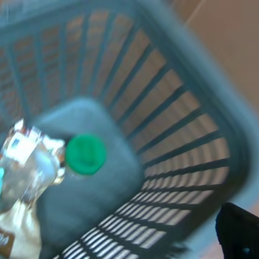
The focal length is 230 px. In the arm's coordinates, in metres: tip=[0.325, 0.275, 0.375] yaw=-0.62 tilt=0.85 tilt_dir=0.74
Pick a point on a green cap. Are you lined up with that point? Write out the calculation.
Green cap: pixel (86, 155)
Spot straight below the gripper: (57, 217)
Error right in the picture ≈ 0.037 m
Error up in the picture ≈ 0.099 m
Picture right, in the arm's axes = (cos(yaw), sin(yaw)) = (cos(-0.62), sin(-0.62)) = (0.814, -0.581)
Picture up, in the arm's axes = (-sin(yaw), cos(yaw)) = (0.581, 0.814)
Move = error right × picture right + error up × picture up = 0.037 × (0.814, -0.581) + 0.099 × (0.581, 0.814) = (0.088, 0.059) m
New position = tip + move = (0.325, 0.275) + (0.088, 0.059) = (0.413, 0.334) m
Distance to move = √(0.088² + 0.059²) = 0.106 m
Lined up (within 0.02 m)? 0.106 ≥ 0.02, so no
